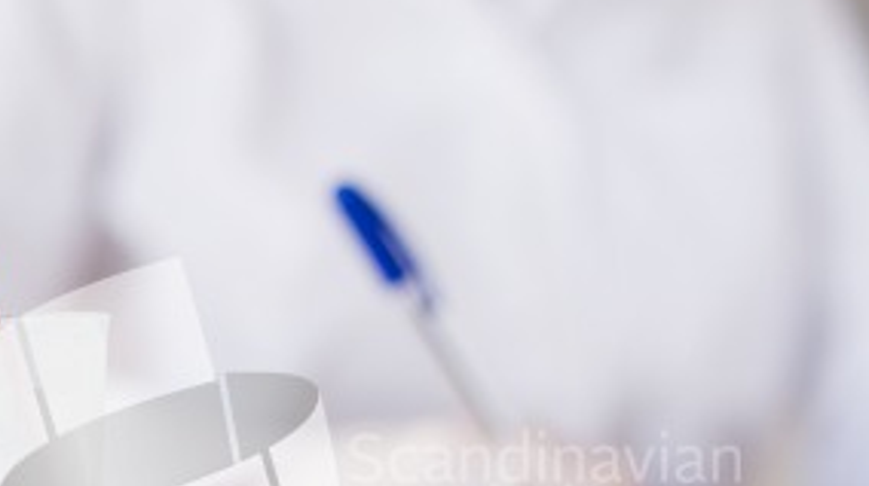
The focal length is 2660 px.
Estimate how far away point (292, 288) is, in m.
1.11
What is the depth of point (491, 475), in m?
0.86
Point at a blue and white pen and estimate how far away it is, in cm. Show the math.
Location: (420, 301)
Edges: (347, 184), (497, 435)
Size in pixels = √((497 − 347)² + (435 − 184)²) = 292 px
True size ≈ 9.3 cm
Distance from the camera = focal length × true size ÷ size in pixels = 2660 × 9.3 ÷ 292 = 84.7 cm
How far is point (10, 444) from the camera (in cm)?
58.2
